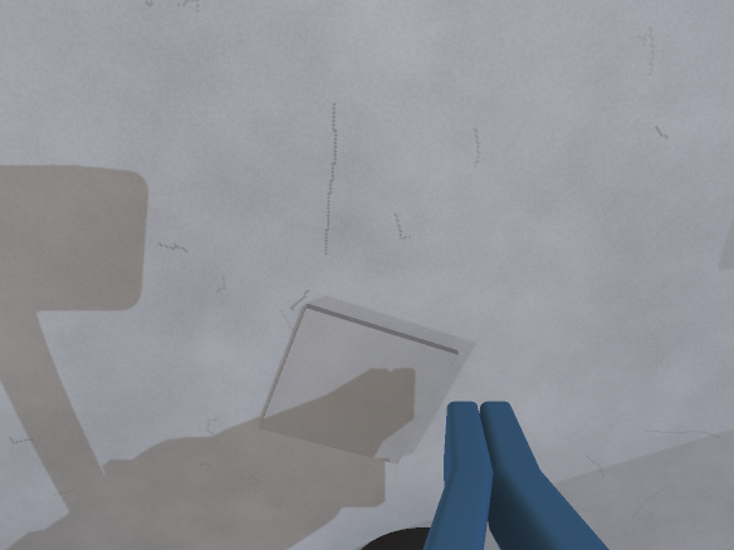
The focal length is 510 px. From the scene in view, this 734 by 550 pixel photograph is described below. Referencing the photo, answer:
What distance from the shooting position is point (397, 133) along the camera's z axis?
0.136 metres

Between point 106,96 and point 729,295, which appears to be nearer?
point 106,96

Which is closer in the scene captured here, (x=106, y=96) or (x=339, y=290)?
(x=106, y=96)

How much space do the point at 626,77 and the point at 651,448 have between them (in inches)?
5.45

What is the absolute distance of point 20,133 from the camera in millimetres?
133

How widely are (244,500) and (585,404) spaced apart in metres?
0.133

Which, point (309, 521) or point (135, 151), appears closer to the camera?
point (135, 151)

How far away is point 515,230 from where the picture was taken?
0.493 ft

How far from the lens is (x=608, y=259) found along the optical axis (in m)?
0.155

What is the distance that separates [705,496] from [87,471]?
0.790ft

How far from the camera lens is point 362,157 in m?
0.139

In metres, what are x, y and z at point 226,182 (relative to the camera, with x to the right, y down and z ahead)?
(-0.039, -0.026, 0.141)

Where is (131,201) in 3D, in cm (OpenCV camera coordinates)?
(-6.6, -2.1, 14.3)

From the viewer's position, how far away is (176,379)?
172mm

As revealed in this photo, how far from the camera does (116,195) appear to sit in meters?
0.142

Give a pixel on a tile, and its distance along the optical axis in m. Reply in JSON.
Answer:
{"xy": [356, 386], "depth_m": 0.172}

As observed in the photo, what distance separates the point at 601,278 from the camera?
0.158m

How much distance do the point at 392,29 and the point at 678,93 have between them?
7.7cm
